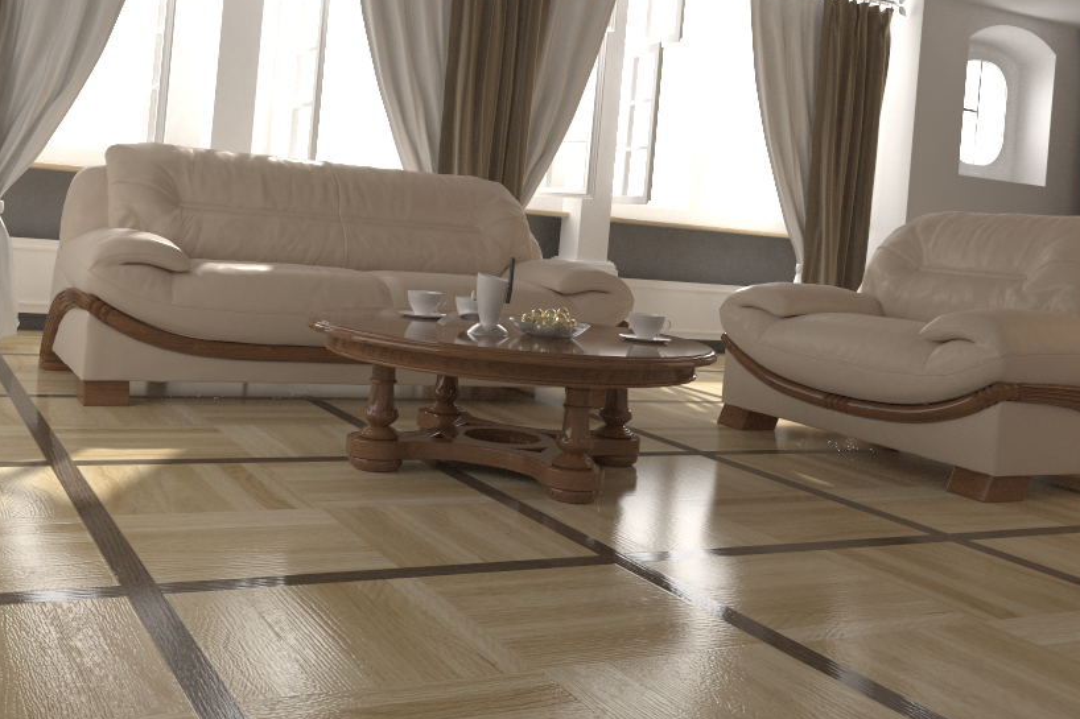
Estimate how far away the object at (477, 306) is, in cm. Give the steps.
Opposite edges: (455, 303), (504, 303)
Physical span: about 13.9 cm
Span in pixels = 504 - 455 = 49 px
Focal length: about 1170 px
Depth = focal length * physical span / span in pixels = 1170 * 13.9 / 49 = 331.9 cm
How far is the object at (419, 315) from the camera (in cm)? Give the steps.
Opposite edges: (398, 313), (446, 317)
Physical span: about 14.7 cm
Span in pixels = sqrt((446 - 398)^2 + (317 - 313)^2) = 48 px
Depth = focal length * physical span / span in pixels = 1170 * 14.7 / 48 = 358.3 cm
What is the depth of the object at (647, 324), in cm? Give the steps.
Opposite edges: (628, 319), (670, 325)
Physical span: about 12.4 cm
Span in pixels = sqrt((670 - 628)^2 + (325 - 319)^2) = 42 px
Depth = focal length * physical span / span in pixels = 1170 * 12.4 / 42 = 345.4 cm
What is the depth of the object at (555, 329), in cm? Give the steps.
Opposite edges: (511, 322), (588, 329)
Physical span: about 21.4 cm
Span in pixels = sqrt((588 - 511)^2 + (329 - 322)^2) = 77 px
Depth = focal length * physical span / span in pixels = 1170 * 21.4 / 77 = 325.2 cm
